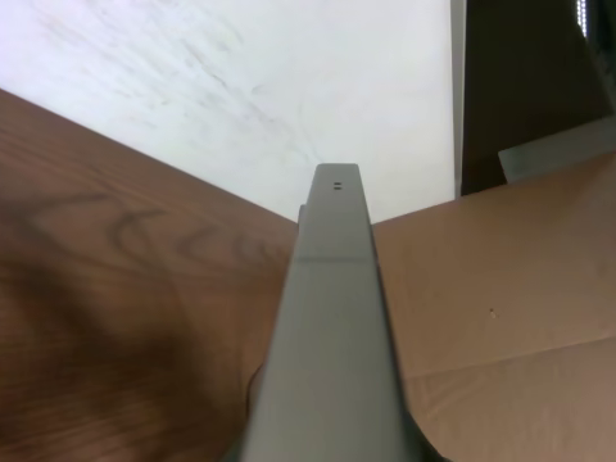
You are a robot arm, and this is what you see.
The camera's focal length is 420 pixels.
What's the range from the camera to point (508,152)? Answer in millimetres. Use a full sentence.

Point (508,152) appears at a camera distance of 1114 millimetres.

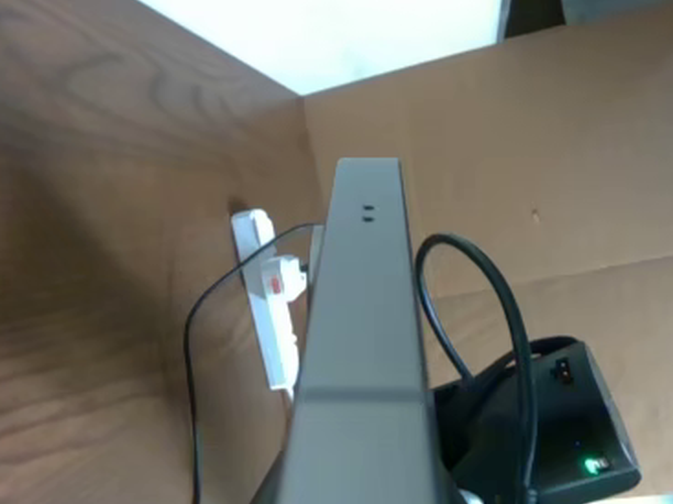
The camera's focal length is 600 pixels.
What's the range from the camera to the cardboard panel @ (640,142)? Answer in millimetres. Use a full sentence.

The cardboard panel @ (640,142) appears at a camera distance of 948 millimetres.

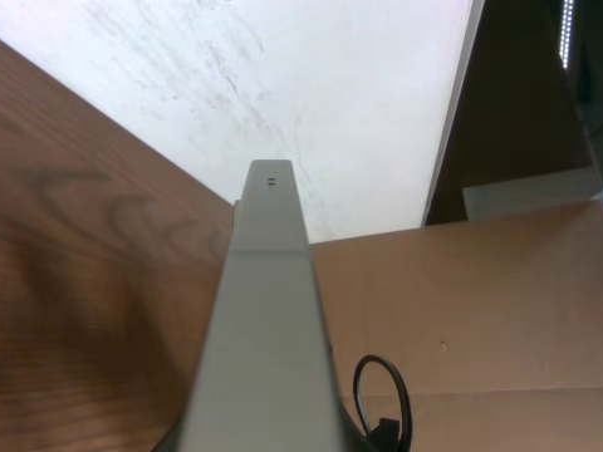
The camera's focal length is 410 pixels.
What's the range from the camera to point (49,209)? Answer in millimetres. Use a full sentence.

Point (49,209) appears at a camera distance of 327 millimetres.

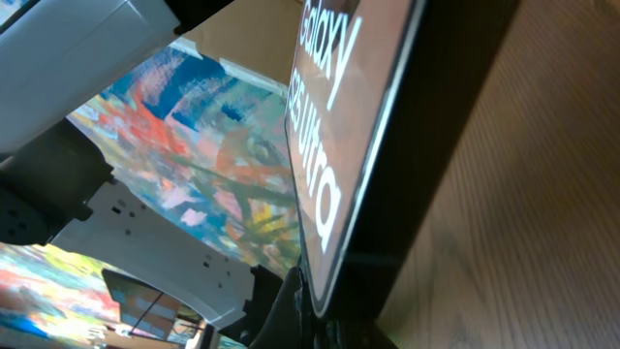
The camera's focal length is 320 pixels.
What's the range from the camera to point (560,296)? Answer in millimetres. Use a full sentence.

Point (560,296) appears at a camera distance of 205 millimetres.

